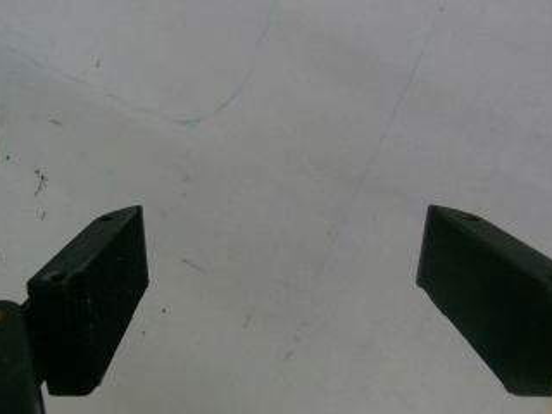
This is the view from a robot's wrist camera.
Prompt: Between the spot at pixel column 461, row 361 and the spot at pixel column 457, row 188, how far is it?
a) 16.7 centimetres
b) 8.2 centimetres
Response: b

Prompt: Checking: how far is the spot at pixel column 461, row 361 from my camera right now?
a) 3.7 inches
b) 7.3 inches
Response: b

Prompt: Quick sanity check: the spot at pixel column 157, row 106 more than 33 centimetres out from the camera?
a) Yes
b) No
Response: b

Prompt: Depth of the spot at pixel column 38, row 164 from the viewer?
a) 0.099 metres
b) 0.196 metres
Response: b

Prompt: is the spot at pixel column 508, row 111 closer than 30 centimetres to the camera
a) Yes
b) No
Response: a

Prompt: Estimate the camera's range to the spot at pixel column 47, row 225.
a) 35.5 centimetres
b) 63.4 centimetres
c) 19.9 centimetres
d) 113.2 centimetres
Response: c

